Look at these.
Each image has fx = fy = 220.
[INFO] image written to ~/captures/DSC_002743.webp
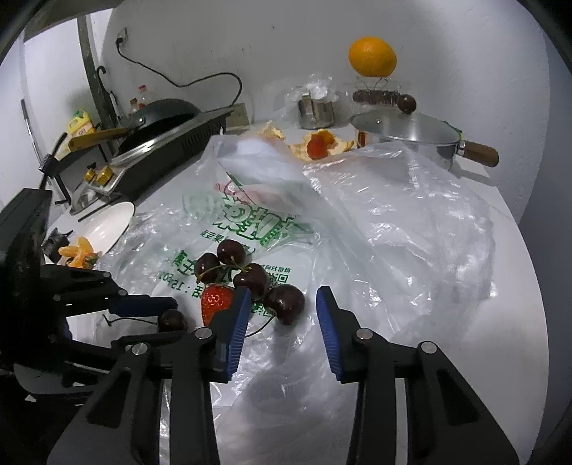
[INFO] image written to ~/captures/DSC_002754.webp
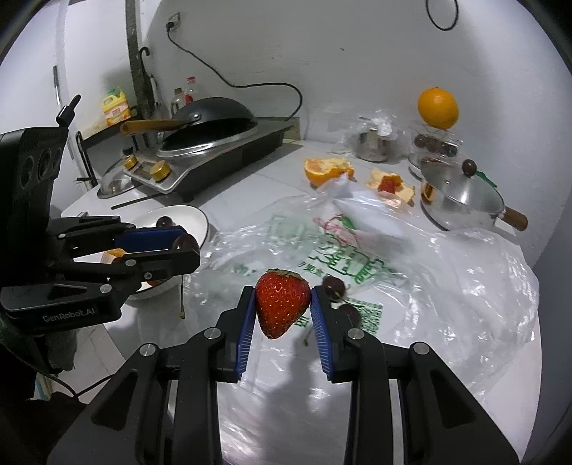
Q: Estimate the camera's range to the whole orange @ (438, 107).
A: 30 cm.
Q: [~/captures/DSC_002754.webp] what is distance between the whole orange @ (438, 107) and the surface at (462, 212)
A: 23 cm.
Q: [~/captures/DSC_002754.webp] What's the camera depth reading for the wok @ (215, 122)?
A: 50 cm.
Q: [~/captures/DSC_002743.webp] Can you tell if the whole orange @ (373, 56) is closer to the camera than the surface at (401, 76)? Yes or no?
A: Yes.
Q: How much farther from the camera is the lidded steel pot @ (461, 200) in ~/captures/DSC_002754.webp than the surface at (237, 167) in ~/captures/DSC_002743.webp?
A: 6 cm.
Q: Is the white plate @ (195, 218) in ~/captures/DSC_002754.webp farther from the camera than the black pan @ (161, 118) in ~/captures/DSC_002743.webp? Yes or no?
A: No.
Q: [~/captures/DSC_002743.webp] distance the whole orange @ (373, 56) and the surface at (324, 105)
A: 17 cm.
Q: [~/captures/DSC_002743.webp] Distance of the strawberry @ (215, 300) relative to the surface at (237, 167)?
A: 12 cm.
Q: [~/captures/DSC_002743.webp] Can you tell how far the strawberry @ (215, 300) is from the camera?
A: 14 cm.
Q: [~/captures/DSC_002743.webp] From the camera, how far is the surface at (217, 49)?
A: 49 cm.
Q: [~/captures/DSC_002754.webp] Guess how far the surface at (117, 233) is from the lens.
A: 14 cm.
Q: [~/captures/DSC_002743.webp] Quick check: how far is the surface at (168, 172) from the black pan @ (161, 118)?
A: 18 cm.
